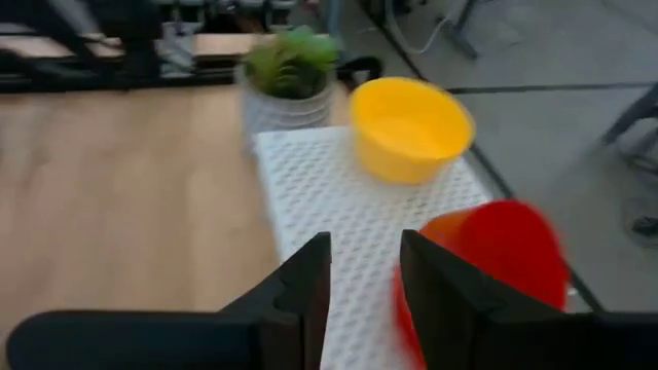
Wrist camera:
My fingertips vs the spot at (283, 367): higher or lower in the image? higher
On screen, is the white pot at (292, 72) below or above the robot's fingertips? above
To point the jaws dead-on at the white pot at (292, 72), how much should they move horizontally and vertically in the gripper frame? left 0.058 metres / up 0.044 metres
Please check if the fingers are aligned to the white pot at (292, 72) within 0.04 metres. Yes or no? no
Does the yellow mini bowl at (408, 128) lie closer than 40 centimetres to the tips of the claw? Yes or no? yes
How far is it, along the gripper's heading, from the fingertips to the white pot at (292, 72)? 0.331 metres
